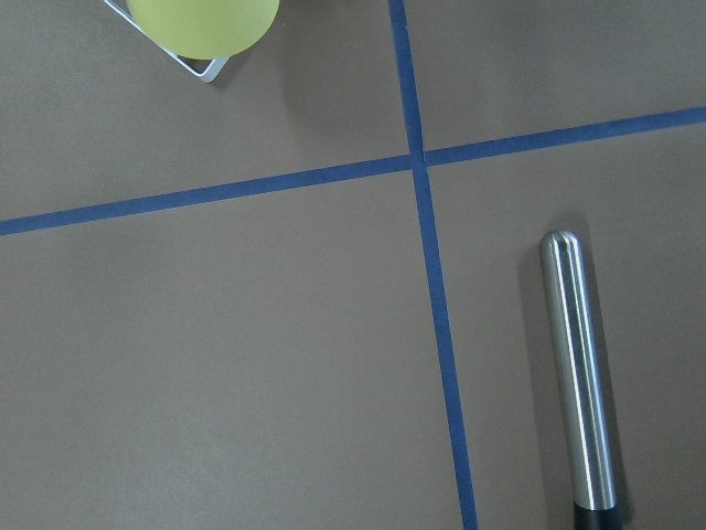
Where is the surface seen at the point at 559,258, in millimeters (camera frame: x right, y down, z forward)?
(127, -6, 316)

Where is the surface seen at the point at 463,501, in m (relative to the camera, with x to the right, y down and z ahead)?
(0.074, 0.157, 0.345)

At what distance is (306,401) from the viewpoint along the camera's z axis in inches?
13.73

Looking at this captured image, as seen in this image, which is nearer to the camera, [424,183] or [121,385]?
[424,183]

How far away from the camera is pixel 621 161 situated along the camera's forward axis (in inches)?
12.77

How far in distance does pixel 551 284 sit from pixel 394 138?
0.14m

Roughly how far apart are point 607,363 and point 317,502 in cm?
21.5

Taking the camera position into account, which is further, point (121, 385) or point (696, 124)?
point (121, 385)

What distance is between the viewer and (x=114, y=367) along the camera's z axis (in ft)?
1.17

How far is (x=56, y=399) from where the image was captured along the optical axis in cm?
36.1

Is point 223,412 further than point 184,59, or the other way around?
point 223,412

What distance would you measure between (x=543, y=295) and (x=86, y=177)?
0.32 m

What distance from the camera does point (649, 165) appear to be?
1.061 ft

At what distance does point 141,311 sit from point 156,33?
0.605ft

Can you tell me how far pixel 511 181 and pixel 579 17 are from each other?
11.0 cm

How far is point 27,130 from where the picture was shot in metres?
0.35

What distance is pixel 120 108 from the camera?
34.5 cm

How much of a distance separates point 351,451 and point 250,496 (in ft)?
0.26

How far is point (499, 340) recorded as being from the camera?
0.34 metres

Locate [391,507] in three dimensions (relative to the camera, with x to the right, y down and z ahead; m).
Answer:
(0.026, 0.163, 0.349)

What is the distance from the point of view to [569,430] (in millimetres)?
326
